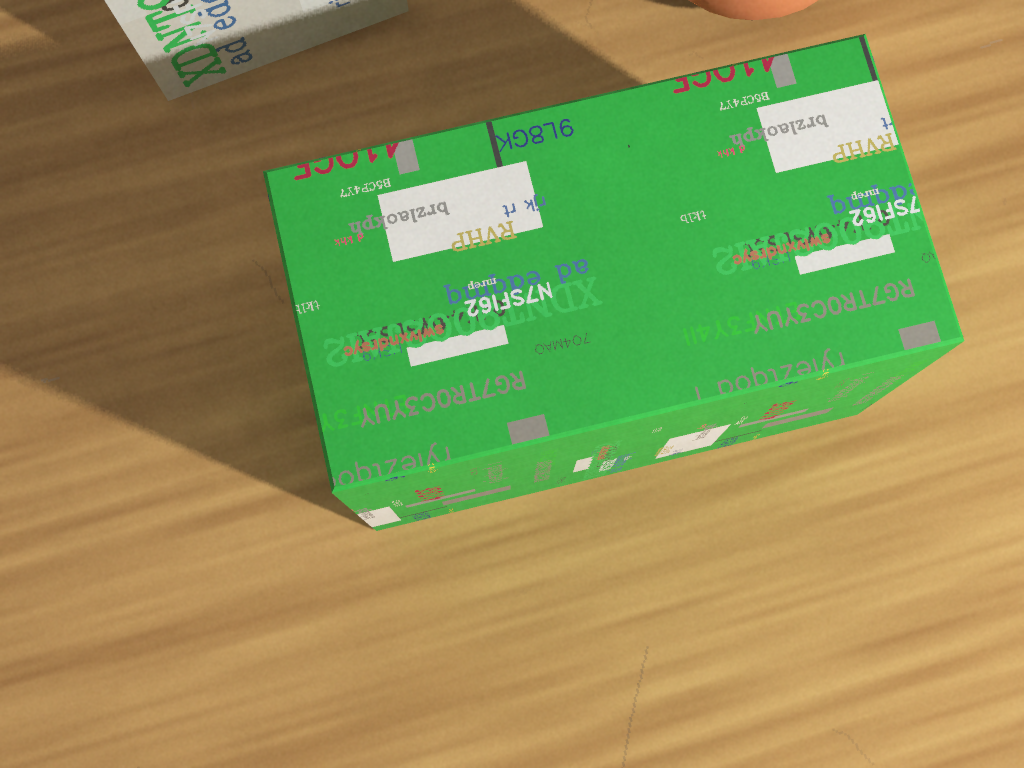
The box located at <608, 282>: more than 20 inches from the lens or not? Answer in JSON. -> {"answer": false}
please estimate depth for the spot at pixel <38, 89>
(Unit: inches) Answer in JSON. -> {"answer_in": 13.0}
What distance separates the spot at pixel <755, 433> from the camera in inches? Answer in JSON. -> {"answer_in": 11.7}
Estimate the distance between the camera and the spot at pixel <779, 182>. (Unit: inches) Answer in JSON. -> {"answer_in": 9.5}
